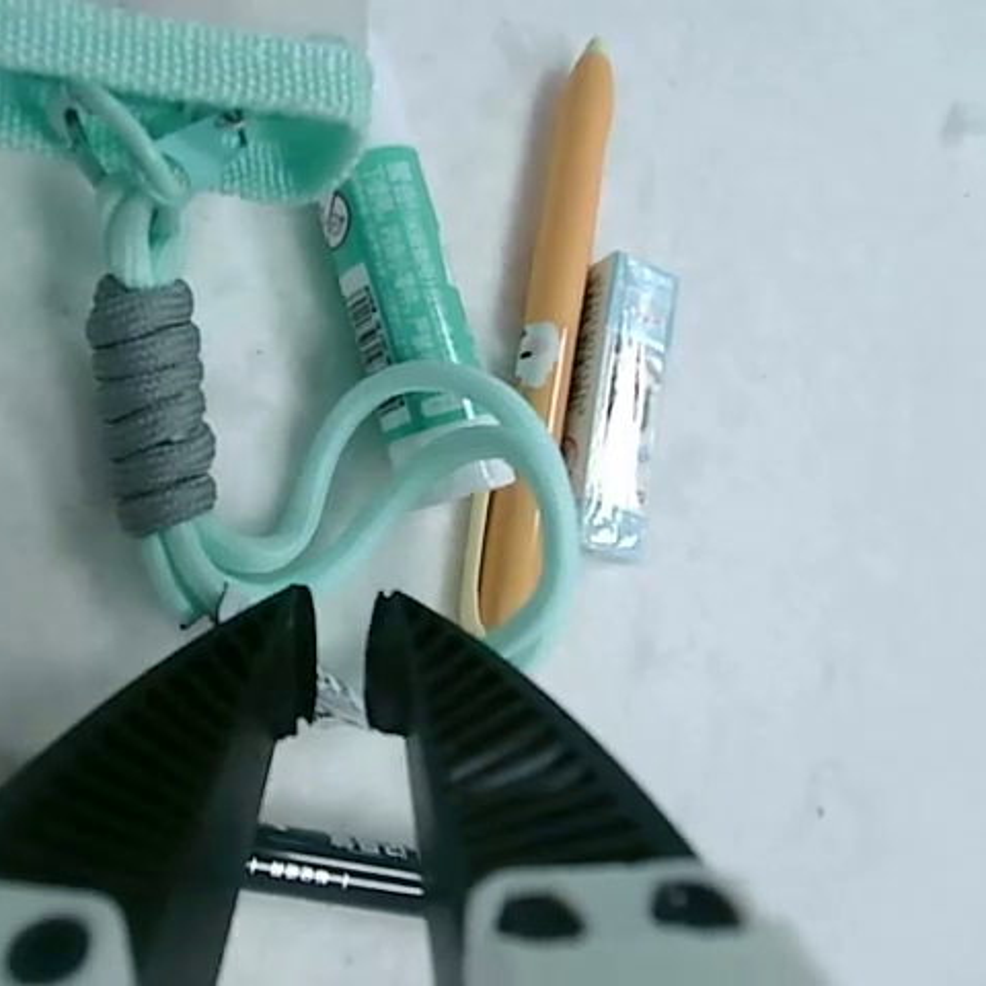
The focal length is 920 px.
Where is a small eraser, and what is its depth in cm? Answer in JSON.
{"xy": [617, 403], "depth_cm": 17.3}
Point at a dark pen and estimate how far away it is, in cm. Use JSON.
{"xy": [342, 861], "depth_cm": 13.8}
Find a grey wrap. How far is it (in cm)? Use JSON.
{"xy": [148, 403], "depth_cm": 12.7}
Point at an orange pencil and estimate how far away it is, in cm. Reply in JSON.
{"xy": [555, 307], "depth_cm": 17.5}
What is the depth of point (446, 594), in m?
0.164
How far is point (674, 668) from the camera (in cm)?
18.6
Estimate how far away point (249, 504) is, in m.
0.152
